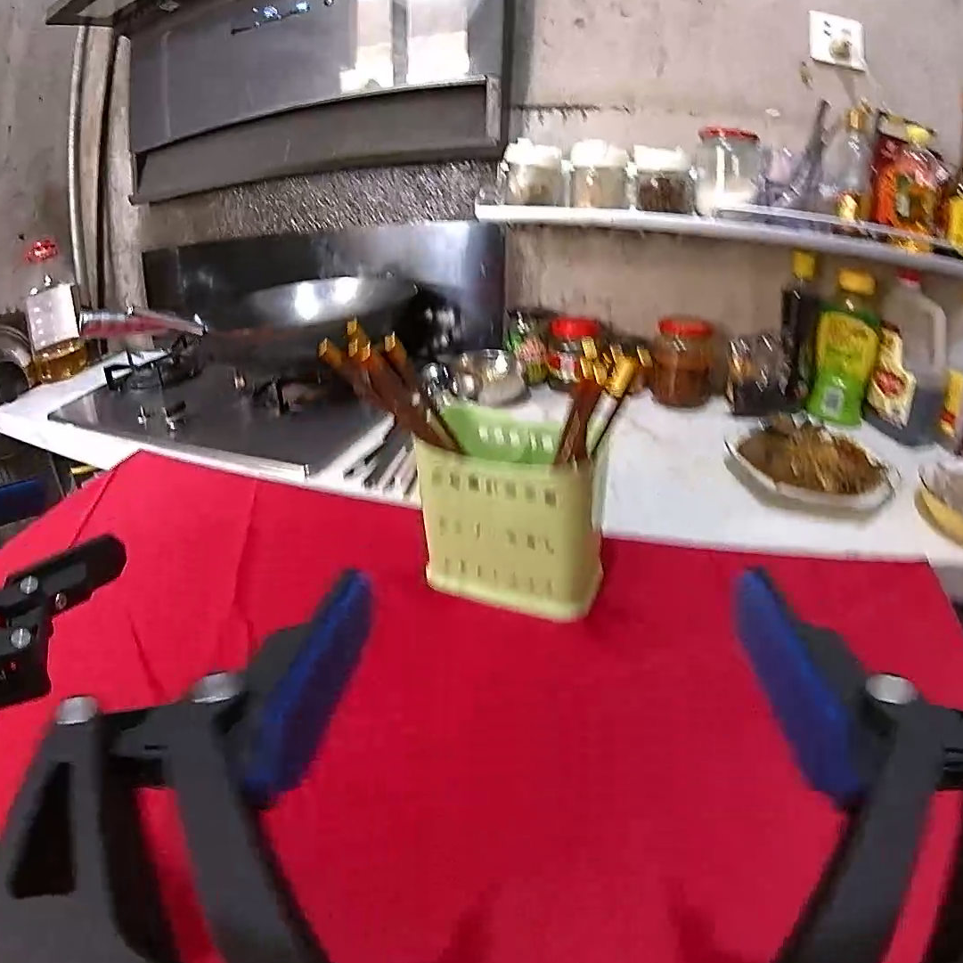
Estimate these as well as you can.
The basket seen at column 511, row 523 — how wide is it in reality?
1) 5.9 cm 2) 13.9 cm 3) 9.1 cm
2
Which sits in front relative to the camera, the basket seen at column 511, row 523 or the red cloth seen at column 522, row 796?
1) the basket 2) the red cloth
2
